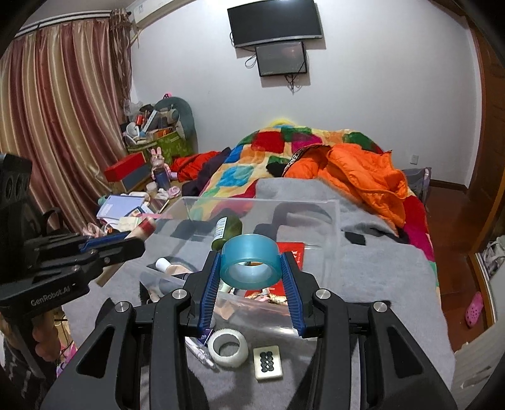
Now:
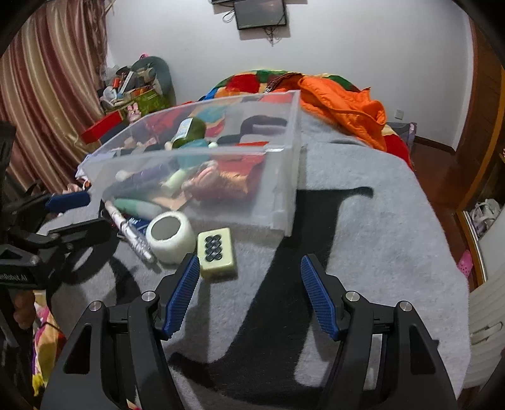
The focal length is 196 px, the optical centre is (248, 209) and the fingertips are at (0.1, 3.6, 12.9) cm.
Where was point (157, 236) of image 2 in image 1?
[220, 352]
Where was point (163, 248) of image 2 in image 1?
[226, 362]
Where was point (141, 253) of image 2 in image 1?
[204, 360]
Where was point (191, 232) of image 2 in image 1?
[247, 347]
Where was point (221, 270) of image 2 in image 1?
[272, 377]
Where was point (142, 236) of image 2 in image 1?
[204, 347]
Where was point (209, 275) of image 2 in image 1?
[262, 379]
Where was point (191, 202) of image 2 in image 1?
[239, 312]
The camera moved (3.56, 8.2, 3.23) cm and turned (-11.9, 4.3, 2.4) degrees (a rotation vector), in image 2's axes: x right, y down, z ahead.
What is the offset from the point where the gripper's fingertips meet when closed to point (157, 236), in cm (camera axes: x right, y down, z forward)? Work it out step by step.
In image 1: (220, 352)
Lens distortion: too large to triangulate
Depth by eye ≈ 14.6 cm
Right of the camera ≈ -7.4 cm
Down from the camera ≈ 2.2 cm
Offset = (right, down, depth) - fingertips = (-7.4, 2.2, 14.6) - (0.1, 3.6, 12.9) = (-7.5, -1.4, 1.7) cm
Between the fingers? no
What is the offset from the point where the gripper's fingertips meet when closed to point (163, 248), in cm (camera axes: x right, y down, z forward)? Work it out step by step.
In image 1: (226, 362)
Lens distortion: too large to triangulate
Depth by eye ≈ 13.2 cm
Right of the camera ≈ -6.3 cm
Down from the camera ≈ 2.9 cm
Offset = (right, down, depth) - fingertips = (-6.3, 2.9, 13.2) - (0.1, 3.6, 12.9) = (-6.4, -0.7, 0.3) cm
Between the fingers? no
